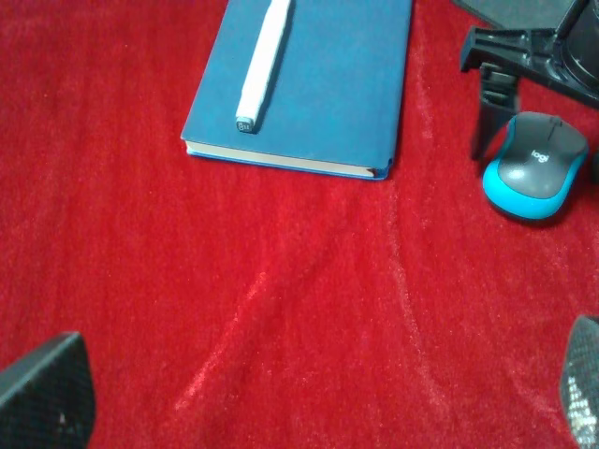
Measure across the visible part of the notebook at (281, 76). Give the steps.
Real size ≈ 15.7 cm
Opposite edges: (205, 68), (401, 90)
Apparent size = √((401 - 205)² + (90 - 68)²) = 197 px
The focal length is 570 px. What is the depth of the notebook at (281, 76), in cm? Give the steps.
Depth = focal length · real size / apparent size = 570 · 15.7 / 197 = 45.4 cm
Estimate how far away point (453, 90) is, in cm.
46.6
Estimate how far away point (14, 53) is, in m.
0.496
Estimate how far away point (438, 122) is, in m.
0.449
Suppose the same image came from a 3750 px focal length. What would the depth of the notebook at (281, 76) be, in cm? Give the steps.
Depth = focal length · real size / apparent size = 3750 · 15.7 / 197 = 298.9 cm
